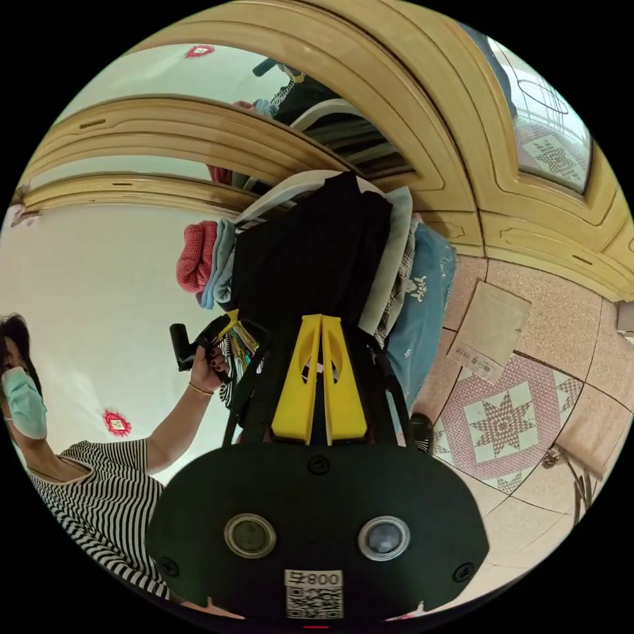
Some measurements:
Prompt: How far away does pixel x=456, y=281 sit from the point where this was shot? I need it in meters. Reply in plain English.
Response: Pixel x=456, y=281 sits 0.672 m from the camera.

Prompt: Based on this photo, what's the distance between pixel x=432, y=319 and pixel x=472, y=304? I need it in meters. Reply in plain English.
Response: In the real scene, pixel x=432, y=319 and pixel x=472, y=304 are separated by 0.409 m, point to point.

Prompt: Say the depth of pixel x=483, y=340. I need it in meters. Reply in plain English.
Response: Pixel x=483, y=340 appears at a camera distance of 0.611 m.

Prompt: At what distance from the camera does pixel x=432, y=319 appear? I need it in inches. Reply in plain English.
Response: The distance from the camera to pixel x=432, y=319 is 17.5 in.

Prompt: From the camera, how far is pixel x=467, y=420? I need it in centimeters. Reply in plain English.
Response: In camera coordinates, pixel x=467, y=420 has a depth of 65.8 cm.

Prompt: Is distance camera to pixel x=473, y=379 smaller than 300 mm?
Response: No.

